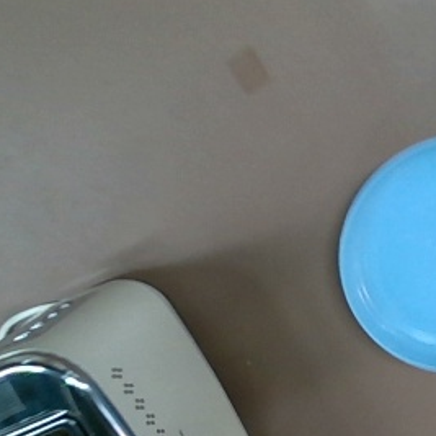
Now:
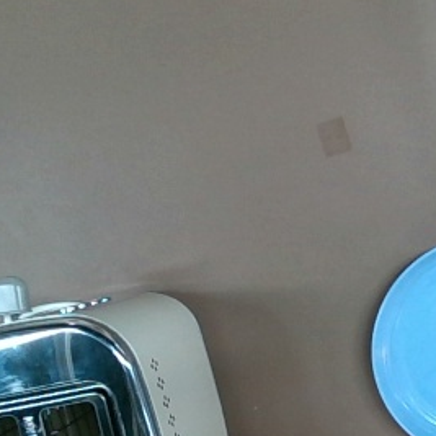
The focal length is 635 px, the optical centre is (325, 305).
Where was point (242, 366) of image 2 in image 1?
[224, 327]
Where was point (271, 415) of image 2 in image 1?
[265, 366]
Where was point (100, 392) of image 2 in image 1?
[68, 418]
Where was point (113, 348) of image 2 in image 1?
[66, 376]
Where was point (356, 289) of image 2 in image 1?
[315, 226]
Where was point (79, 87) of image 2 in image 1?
out of view
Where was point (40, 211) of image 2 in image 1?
out of view
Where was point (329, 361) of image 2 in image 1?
[306, 303]
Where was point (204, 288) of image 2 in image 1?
[165, 260]
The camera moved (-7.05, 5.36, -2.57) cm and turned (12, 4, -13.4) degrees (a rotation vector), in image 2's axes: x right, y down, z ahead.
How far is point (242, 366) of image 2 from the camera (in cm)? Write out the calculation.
Match in image 1: (224, 327)
Lens distortion: small
Corrected for the turn = (224, 327) rotated by (-12, -4, 13.4) degrees = (157, 432)
Disparity in x = 157 − 242 = -85 px
Pixels from centre = 157 − 325 = -168 px
Depth = (focal length × move right − pixels from centre × move ahead) / disparity = (635 × (-7.05) − (-168) × (-2.57)) / (-85) = (-4476.75 − 431.76) / (-85) = -4908.51 / (-85) = 57.7 cm
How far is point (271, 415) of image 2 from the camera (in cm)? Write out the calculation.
Match in image 1: (265, 366)
Lens distortion: small
Corrected for the turn = (265, 366) rotated by (-12, -4, 13.4) degrees = (187, 483)
Disparity in x = 187 − 271 = -84 px
Pixels from centre = 187 − 325 = -138 px
Depth = (focal length × move right − pixels from centre × move ahead) / disparity = (635 × (-7.05) − (-138) × (-2.57)) / (-84) = (-4476.75 − 354.66) / (-84) = -4831.41 / (-84) = 57.5 cm
